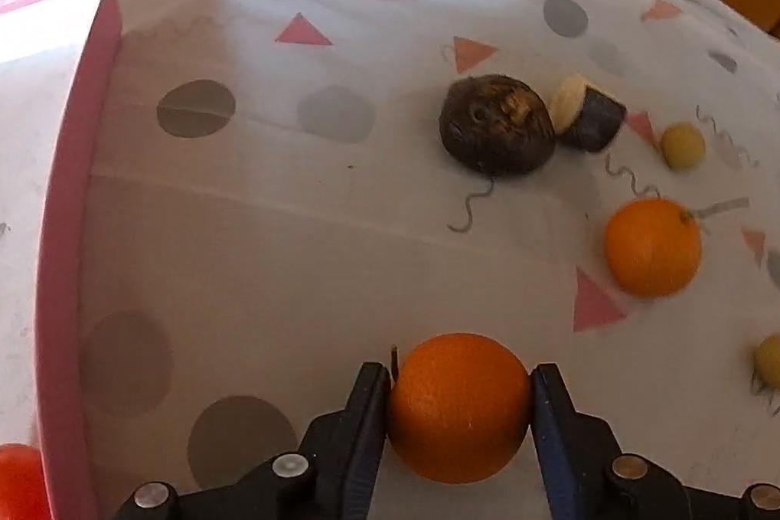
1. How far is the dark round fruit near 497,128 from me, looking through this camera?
16.5 cm
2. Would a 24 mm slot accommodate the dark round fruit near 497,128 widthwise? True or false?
False
